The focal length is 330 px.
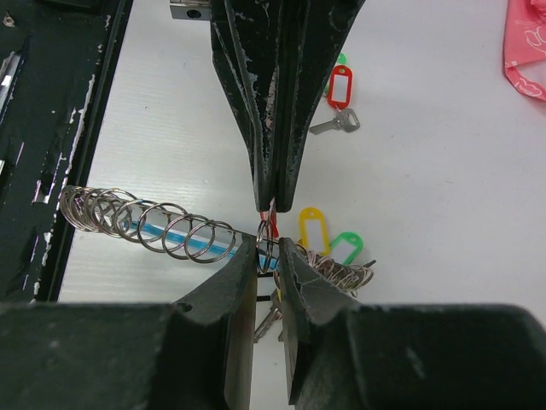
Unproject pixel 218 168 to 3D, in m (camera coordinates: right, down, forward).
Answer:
(-0.046, -0.032, 0.287)

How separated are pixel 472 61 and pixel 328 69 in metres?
0.37

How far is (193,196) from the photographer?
0.28m

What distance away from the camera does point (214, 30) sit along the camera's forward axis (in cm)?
13.7

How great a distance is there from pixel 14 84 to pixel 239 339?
0.32m

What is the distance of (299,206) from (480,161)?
20.2cm

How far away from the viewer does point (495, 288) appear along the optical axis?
0.30 metres

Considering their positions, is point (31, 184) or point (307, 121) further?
point (31, 184)

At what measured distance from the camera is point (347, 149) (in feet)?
1.03

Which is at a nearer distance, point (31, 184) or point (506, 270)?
point (31, 184)

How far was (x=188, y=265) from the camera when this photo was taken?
25.8cm

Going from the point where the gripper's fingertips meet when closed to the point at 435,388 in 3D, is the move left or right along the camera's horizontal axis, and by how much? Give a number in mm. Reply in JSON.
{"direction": "right", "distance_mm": 16}

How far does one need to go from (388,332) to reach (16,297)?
0.28 meters

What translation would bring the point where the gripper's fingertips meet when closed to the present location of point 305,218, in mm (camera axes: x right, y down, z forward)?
(30, -6, 136)

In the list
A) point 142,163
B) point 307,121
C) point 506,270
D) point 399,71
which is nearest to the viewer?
point 307,121

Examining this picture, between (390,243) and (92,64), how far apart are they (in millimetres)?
309

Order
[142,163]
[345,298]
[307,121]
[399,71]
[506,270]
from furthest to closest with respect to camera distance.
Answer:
[399,71], [506,270], [142,163], [307,121], [345,298]

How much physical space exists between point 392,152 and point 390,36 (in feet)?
0.48

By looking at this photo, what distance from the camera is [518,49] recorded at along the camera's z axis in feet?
1.27

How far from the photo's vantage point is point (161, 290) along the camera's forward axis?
0.817 feet

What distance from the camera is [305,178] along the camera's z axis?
0.977ft

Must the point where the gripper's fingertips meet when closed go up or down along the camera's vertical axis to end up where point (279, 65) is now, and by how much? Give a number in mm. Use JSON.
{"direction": "up", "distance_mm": 61}

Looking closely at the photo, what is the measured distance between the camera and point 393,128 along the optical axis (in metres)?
0.33

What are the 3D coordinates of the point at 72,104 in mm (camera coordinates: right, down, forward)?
(-170, -86, 280)

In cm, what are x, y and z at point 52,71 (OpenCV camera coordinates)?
(-19.1, -11.7, 28.5)

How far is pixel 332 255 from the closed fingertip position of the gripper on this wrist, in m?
0.14
